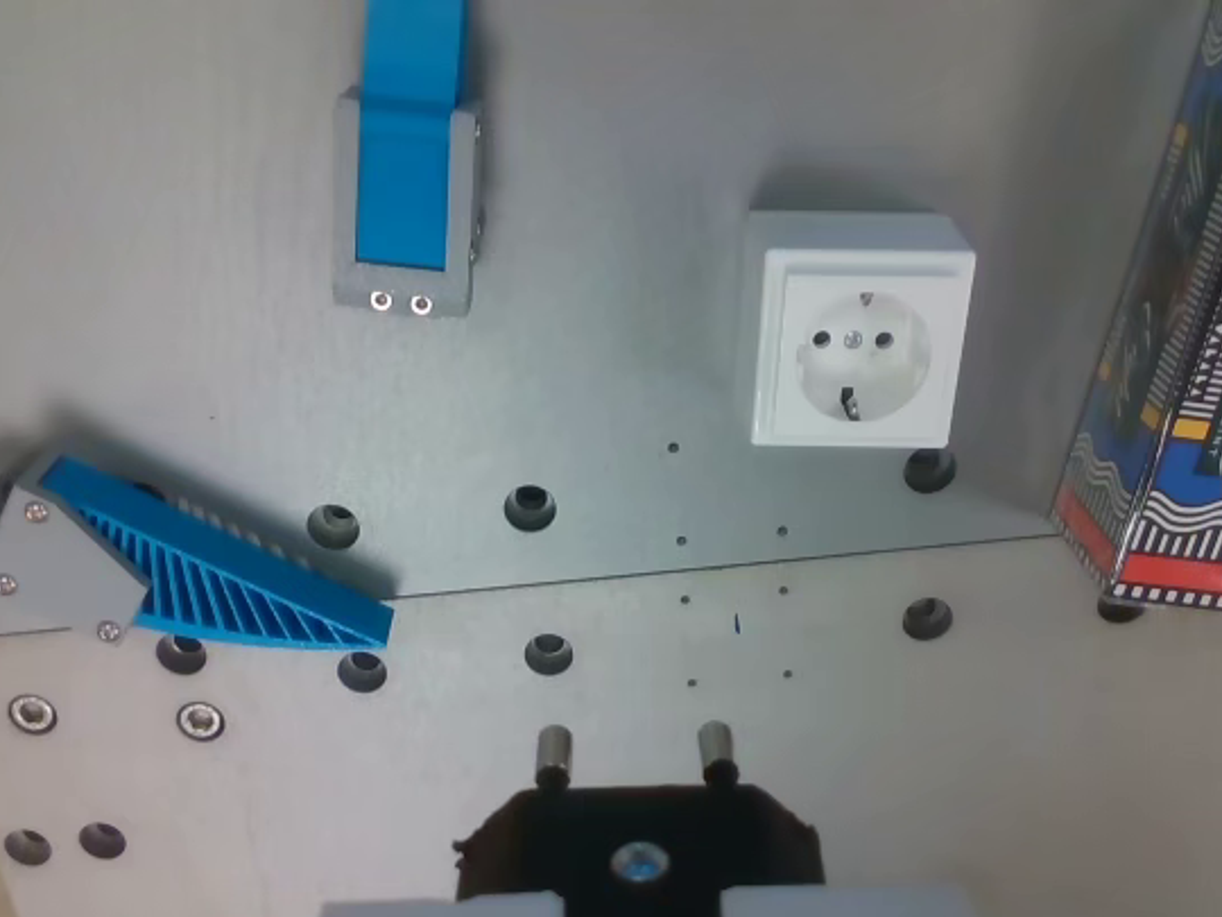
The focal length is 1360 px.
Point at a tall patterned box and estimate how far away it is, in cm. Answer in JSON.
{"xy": [1220, 340], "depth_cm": 39.3}
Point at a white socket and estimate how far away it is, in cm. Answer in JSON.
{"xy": [861, 331], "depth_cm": 41.9}
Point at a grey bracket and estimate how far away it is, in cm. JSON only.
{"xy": [401, 286], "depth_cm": 40.6}
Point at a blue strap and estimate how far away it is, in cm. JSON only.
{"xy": [410, 193], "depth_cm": 39.3}
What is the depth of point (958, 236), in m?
0.412
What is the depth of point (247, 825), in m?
0.543
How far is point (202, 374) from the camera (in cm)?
45.9
